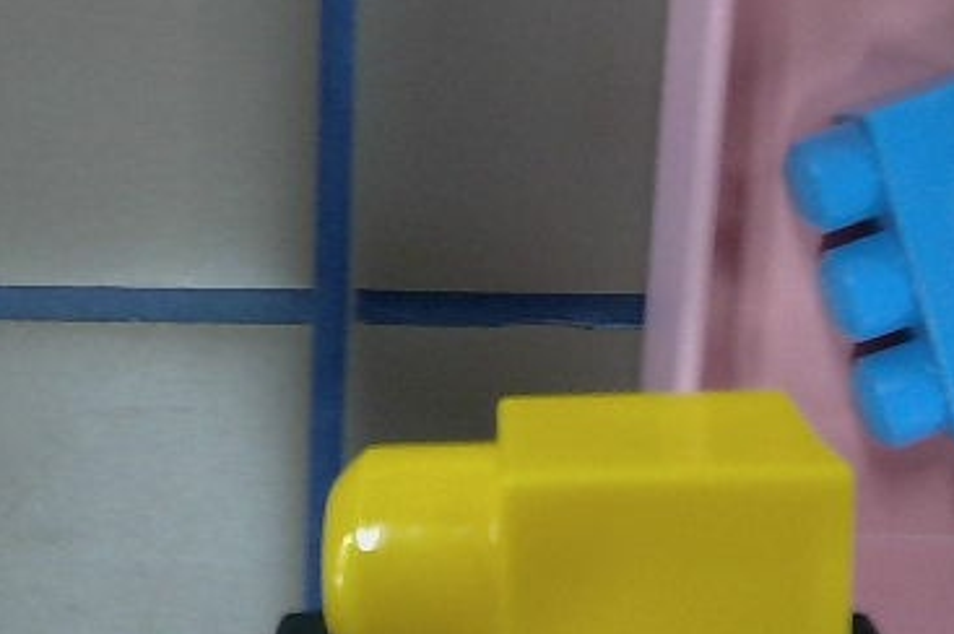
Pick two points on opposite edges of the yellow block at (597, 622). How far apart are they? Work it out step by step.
Real size ≈ 6.1 cm
Edges: (331, 622), (848, 622)
Apparent size = 848 - 331 = 517 px
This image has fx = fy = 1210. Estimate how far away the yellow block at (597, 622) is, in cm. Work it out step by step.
Depth = focal length × real size / apparent size = 1210 × 6.1 / 517 = 14.3 cm
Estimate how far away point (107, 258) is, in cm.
32.9
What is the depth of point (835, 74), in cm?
32.9
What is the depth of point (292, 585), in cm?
33.7
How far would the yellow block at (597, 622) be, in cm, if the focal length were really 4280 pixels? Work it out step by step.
Depth = focal length × real size / apparent size = 4280 × 6.1 / 517 = 50.5 cm
